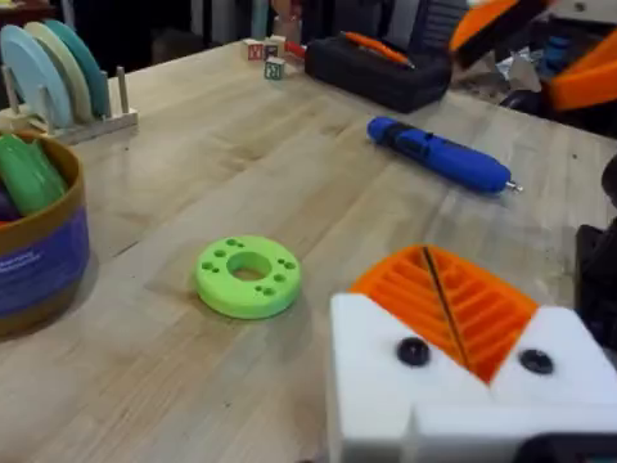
[request] Judging by depth only, is the surface at (598, 178) nearer to the viewer than the blue screwdriver at (440, 153)? Return a boolean.
[reply] false
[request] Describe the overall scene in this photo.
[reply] A light wooden table holds a mix of toys and tools, including a green ring with holes, a blue screwdriver, a small rack of plates and a tub of colourful items. A black case and some small blocks sit toward the back. White and orange gripper parts show at the right side of the view.
[request] Could you tell me how far apart the blue screwdriver at (440, 153) and the black case at (378, 70) really are?
[reply] approximately 10.1 in
[request] Can you tell me whether the black case at (378, 70) or the plate rack at (59, 77) is closer to the camera?
[reply] the plate rack
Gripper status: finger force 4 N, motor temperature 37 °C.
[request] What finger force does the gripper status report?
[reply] 4 N
[request] How far apart, point to point, are the plate rack at (59, 77) and the surface at (208, 251)?
[reply] approximately 10.9 in
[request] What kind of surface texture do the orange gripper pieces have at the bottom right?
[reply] They have a ribbed texture with slanted ridges.
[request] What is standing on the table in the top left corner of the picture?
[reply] It is a small wooden rack holding several coloured plates.
